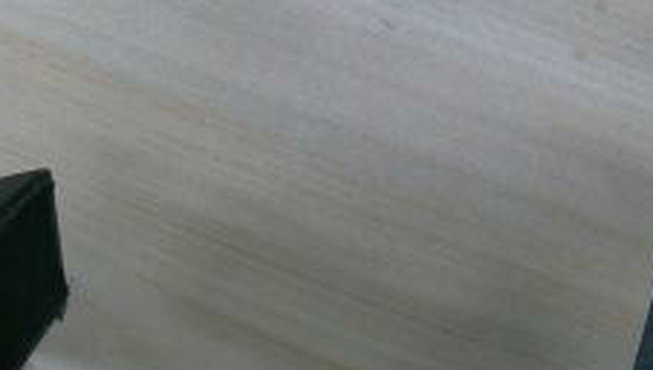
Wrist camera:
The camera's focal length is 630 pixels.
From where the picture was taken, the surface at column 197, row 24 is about 5 inches away.
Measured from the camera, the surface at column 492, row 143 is 5 inches away.
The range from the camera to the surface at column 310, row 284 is 5 inches.
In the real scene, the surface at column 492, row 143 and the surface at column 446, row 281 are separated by 1 inch, point to point.
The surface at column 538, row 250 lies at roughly 5 inches from the camera.
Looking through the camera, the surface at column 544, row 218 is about 5 inches away.
